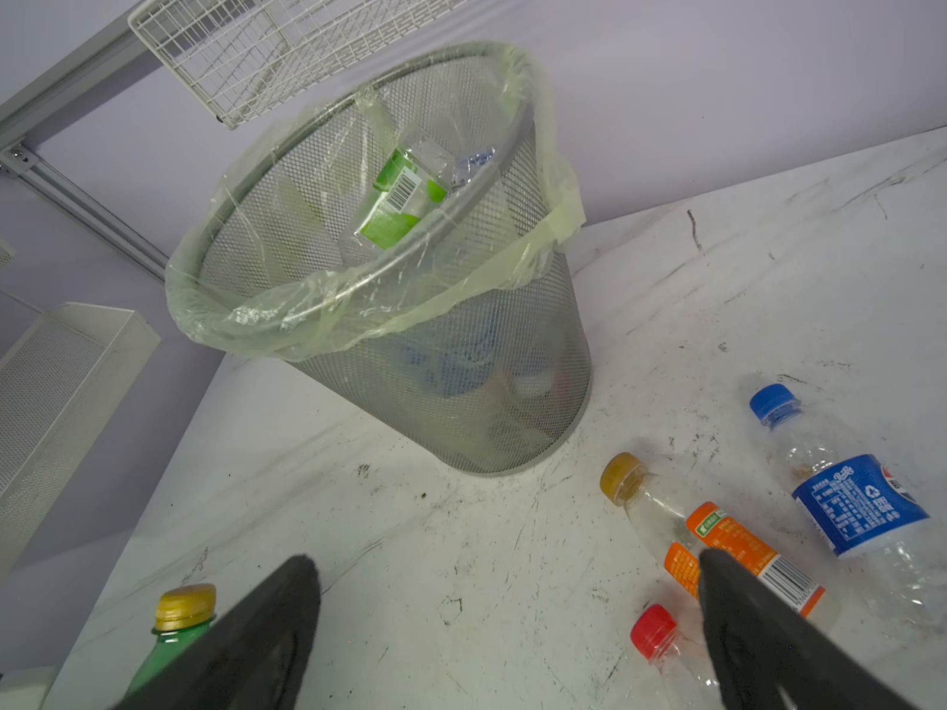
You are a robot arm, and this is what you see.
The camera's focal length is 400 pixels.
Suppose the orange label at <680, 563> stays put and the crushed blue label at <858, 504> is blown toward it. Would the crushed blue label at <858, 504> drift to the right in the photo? No.
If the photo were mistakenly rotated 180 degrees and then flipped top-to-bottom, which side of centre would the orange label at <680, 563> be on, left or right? Left.
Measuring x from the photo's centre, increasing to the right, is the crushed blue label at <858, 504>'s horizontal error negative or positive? Positive.
